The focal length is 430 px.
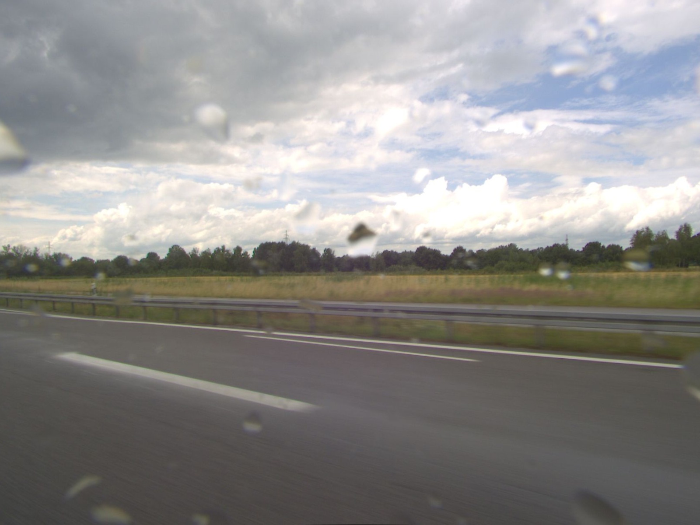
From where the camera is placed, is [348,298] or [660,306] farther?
[348,298]

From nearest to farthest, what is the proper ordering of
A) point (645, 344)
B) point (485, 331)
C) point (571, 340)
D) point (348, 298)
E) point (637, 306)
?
point (645, 344) < point (571, 340) < point (485, 331) < point (637, 306) < point (348, 298)

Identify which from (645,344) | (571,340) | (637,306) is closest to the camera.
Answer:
(645,344)

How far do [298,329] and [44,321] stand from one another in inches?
367

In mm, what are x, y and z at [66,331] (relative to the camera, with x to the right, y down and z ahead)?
(-7906, 1849, 12089)

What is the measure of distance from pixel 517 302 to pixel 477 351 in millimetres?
12213

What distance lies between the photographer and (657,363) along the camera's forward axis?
7.54 m

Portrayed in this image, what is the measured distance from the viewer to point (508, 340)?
10.0 metres

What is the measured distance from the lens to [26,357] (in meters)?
8.15

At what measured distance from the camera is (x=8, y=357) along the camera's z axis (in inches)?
310

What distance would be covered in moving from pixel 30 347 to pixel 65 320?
6.70 m

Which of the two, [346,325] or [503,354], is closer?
[503,354]

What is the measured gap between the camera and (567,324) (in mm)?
8953

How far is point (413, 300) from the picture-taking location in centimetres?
2121

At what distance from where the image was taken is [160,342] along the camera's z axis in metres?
9.82

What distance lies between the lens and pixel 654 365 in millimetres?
7303

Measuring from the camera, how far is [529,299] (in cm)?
1929

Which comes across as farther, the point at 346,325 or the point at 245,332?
the point at 346,325

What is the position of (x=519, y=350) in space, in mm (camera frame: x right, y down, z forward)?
(3544, 1759, 8873)

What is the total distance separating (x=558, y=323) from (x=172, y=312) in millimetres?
13526

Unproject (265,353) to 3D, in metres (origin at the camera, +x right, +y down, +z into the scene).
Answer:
(-1.64, 1.70, 8.36)

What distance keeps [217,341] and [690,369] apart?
9.24 meters

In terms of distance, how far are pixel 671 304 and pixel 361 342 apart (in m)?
14.7
